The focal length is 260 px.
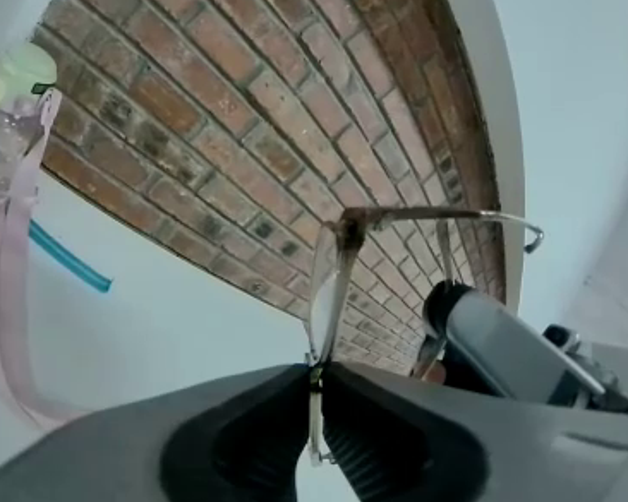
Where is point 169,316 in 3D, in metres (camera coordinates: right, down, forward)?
(-0.219, 0.100, 0.359)

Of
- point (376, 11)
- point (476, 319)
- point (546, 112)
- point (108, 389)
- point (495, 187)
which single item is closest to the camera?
point (476, 319)

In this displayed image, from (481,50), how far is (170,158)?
1.891 feet

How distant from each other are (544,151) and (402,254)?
1.543ft

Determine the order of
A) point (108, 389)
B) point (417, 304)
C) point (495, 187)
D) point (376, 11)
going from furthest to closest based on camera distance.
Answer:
point (417, 304) → point (495, 187) → point (376, 11) → point (108, 389)

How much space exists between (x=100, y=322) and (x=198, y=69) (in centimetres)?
36.5

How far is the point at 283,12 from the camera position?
0.982ft

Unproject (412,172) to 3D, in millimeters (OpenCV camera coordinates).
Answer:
(232, -185, 568)

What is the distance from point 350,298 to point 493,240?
0.682 m

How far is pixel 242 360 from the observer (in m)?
0.428

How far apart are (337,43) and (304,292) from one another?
55.2 cm

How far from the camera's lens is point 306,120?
415mm

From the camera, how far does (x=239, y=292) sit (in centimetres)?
57.1

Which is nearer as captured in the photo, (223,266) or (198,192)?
(198,192)

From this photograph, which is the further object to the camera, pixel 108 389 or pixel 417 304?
pixel 417 304

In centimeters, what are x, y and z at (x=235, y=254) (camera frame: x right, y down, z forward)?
(-16.1, 0.8, 52.1)

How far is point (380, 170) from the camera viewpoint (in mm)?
533

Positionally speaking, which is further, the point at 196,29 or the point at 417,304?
the point at 417,304

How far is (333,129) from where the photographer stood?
0.442 meters

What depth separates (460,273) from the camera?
3.219 ft

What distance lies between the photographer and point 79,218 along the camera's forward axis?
312mm

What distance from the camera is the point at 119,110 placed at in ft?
0.977

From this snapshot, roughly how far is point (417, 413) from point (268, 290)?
57.3cm
